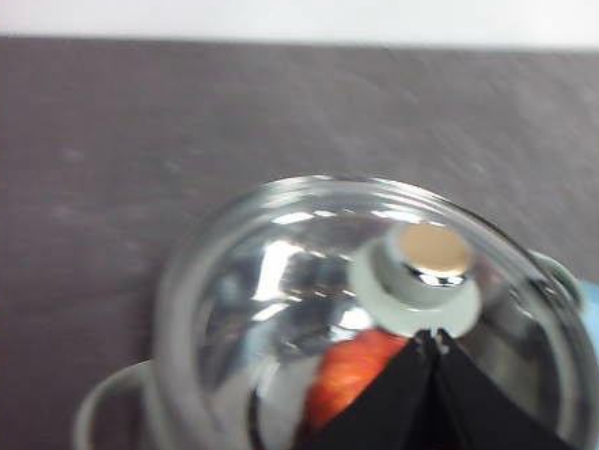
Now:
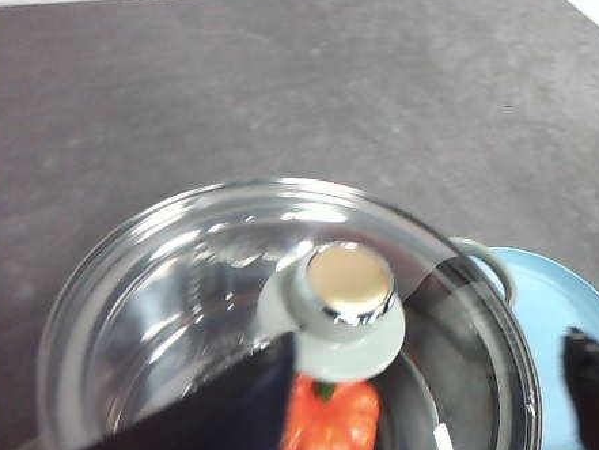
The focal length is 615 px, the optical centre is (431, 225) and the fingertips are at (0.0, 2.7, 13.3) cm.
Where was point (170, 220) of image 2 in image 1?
[282, 201]
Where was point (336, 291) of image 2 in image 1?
[421, 258]
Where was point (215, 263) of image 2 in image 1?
[312, 250]
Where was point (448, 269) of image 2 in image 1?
[519, 274]
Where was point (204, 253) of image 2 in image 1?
[306, 237]
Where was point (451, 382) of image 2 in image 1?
[510, 379]
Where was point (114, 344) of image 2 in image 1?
[221, 301]
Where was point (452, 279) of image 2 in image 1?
[521, 282]
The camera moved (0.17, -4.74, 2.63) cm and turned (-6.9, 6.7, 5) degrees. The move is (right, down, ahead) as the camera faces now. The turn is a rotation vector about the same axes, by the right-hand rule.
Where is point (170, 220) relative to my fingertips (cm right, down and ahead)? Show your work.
Match in image 1: (282, 201)
Lens distortion: small
Without the rotation = (282, 201) rotated by (6.9, -6.7, -5) degrees = (196, 141)
Parallax in y = 141 - 220 = -79 px
Pixels from centre = 141 - 225 = -84 px
Depth = (focal length * move down - pixels from centre * move ahead) / parallax = (615 * (-4.74) - (-84) * 2.63) / (-79) = (-2915.1 - (-220.92)) / (-79) = -2694.18 / (-79) = 34.1 cm
Right of the camera = (x - centre x) * depth / focal length = (170 - 431) * 34.1 / 615 = -14.5 cm
Down from the camera = (y - centre y) * depth / focal length = (220 - 225) * 34.1 / 615 = -0.3 cm
From the fingertips = (right, down, depth) - fingertips = (-14.5, -0.3, 34.1) - (0.0, 2.7, 13.3) = (-14.5, -3.0, 20.8) cm
Between the fingers? no
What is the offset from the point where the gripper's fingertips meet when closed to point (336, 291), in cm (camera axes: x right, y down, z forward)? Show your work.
Match in image 1: (421, 258)
Lens distortion: small
Without the rotation = (421, 258) rotated by (6.9, -6.7, -5) degrees = (348, 188)
Parallax in y = 188 - 291 = -103 px
Pixels from centre = 188 - 225 = -37 px
Depth = (focal length * move down - pixels from centre * move ahead) / parallax = (615 * (-4.74) - (-37) * 2.63) / (-103) = (-2915.1 - (-97.31)) / (-103) = -2817.79 / (-103) = 27.4 cm
Right of the camera = (x - centre x) * depth / focal length = (336 - 431) * 27.4 / 615 = -4.2 cm
Down from the camera = (y - centre y) * depth / focal length = (291 - 225) * 27.4 / 615 = 2.9 cm
From the fingertips = (right, down, depth) - fingertips = (-4.2, 2.9, 27.4) - (0.0, 2.7, 13.3) = (-4.2, 0.2, 14.1) cm
Between the fingers? no
